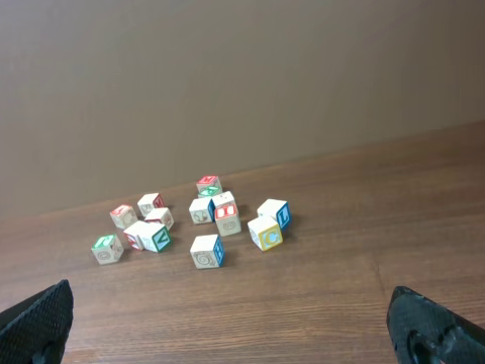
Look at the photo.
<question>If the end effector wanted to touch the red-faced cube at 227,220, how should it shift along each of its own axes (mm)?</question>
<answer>Left: 6 millimeters / down: 164 millimeters / forward: 314 millimeters.</answer>
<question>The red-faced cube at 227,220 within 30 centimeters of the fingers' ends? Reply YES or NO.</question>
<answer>NO.</answer>
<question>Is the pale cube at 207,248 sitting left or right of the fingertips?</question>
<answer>Left.</answer>
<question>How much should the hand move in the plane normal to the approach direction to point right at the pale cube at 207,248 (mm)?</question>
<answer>Left: 29 millimeters / down: 165 millimeters.</answer>
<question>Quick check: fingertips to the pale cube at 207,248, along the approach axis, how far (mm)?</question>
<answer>252 millimeters.</answer>
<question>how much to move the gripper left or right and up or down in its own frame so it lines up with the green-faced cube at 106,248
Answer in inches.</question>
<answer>Left: 7.1 inches / down: 8.3 inches.</answer>
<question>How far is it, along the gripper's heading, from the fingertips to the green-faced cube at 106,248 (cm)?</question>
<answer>31.4 centimeters.</answer>
